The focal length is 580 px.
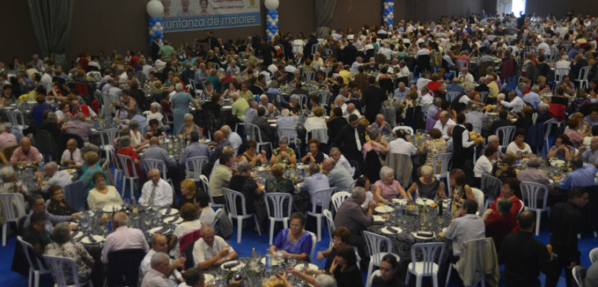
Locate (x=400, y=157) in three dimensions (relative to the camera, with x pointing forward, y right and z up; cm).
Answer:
(833, 147, -20)

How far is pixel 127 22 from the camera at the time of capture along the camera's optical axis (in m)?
18.1

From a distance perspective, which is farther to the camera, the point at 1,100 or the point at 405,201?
the point at 1,100

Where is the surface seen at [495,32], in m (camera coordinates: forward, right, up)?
(23.11, 7.89, 4.45)

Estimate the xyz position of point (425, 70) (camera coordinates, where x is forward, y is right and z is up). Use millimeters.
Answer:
(17531, 3837, 2206)

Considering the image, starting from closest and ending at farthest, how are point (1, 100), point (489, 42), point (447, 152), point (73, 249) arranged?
point (73, 249), point (447, 152), point (1, 100), point (489, 42)

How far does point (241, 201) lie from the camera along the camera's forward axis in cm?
729

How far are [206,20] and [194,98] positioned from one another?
8.16 meters

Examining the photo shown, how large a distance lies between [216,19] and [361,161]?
1283cm

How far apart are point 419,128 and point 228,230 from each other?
5347 mm

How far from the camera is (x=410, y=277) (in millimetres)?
5898

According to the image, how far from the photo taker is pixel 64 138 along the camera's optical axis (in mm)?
9359

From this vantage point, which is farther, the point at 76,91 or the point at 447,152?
the point at 76,91

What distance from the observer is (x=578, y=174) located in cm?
710

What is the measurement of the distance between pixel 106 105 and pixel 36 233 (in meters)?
6.44

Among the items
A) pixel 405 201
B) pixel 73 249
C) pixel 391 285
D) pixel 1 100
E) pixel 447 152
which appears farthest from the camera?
pixel 1 100

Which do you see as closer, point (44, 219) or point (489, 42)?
point (44, 219)

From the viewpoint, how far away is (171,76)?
1225 centimetres

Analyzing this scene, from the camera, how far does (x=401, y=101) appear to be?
1138 centimetres

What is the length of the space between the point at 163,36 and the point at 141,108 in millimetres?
7640

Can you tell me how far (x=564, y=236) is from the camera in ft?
18.7

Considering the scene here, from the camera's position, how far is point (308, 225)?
7.64 m

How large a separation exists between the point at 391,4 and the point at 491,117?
17767mm
